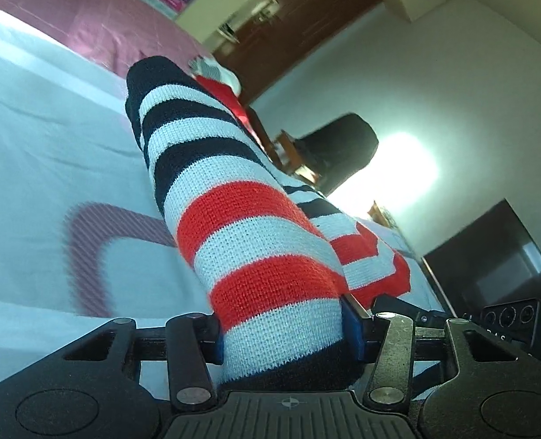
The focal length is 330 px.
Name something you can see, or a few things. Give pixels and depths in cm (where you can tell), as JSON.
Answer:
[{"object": "white bedsheet", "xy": [17, 129], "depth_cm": 18.0}, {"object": "striped knit garment", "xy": [255, 234]}]

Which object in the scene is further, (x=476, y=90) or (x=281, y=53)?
(x=281, y=53)

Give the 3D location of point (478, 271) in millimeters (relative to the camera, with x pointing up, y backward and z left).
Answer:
(-329, -1788, -1317)

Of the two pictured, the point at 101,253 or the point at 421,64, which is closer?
the point at 101,253

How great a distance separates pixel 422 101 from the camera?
253.8 cm

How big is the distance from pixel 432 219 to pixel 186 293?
8.091ft

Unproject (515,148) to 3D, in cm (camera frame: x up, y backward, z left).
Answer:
(55.9, -199.3, -186.8)

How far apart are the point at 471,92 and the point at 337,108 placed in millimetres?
1290

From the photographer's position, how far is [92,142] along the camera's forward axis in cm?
24.3

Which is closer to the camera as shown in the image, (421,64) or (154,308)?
(154,308)

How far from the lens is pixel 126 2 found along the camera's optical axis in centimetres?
123.5

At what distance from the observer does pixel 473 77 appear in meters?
2.26

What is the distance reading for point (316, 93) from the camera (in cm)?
322.4

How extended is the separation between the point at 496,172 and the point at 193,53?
88.10 inches

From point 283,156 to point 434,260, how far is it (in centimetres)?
142.6

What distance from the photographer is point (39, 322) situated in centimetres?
13.3

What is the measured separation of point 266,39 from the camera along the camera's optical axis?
2.98 m

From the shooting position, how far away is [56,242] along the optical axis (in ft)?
0.56
